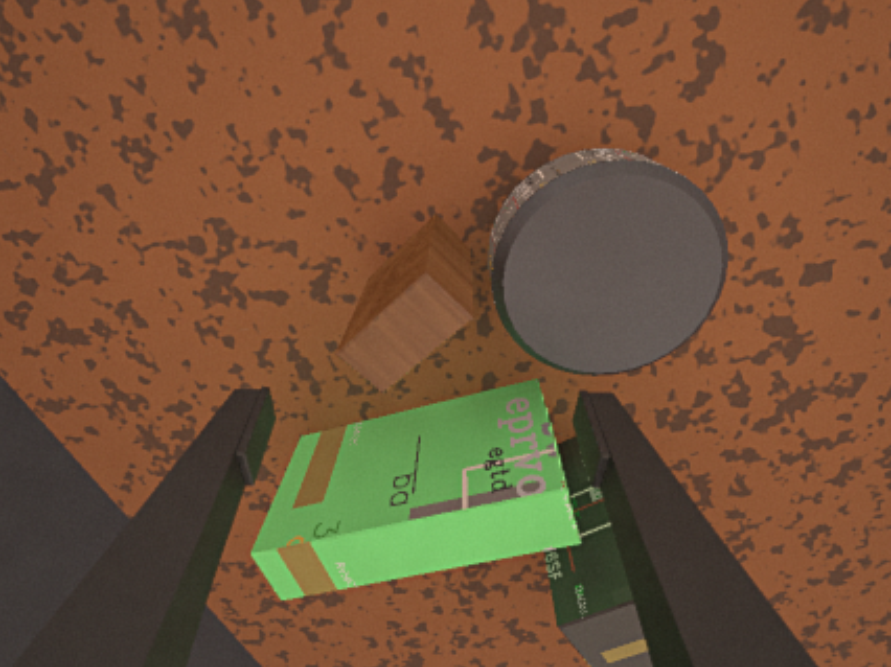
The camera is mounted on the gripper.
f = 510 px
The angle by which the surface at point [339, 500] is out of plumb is 0°.
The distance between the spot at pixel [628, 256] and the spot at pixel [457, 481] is 10.7 cm.
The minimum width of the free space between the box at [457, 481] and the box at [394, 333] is 5.3 cm.
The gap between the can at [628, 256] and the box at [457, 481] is 2.4 cm.
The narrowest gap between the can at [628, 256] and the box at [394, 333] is 0.7 cm.
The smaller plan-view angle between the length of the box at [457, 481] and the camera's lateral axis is 18°.
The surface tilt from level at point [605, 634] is 0°.
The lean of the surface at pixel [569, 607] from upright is 0°.
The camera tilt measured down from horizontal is 61°.
